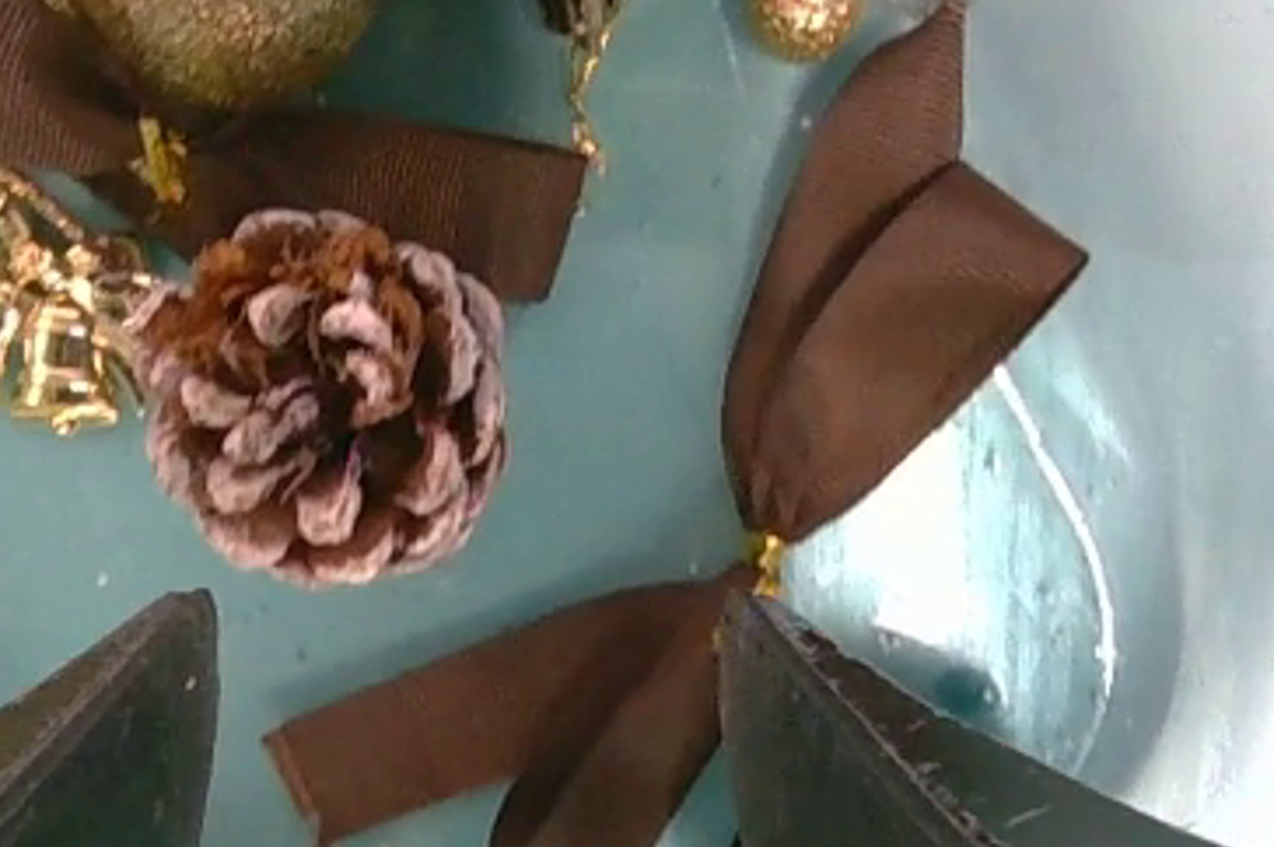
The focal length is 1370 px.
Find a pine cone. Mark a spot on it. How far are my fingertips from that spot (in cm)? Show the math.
Where the fingertips would meet: at (462, 625), depth ≈ 14.9 cm
Pine cone: at (323, 376), depth ≈ 15.0 cm
Ahead = object depth - fingertip depth = 15.0 - 14.9 = 0.1 cm
Right of the fingertips ≈ -1.5 cm
Down from the fingertips ≈ -2.7 cm
Total distance = √(ahead² + right² + down²) = √(0.1² + (-1.5)² + (-2.7)²) = 3.1 cm
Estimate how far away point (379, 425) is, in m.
0.149
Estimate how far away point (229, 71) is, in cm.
14.9
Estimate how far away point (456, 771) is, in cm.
19.0
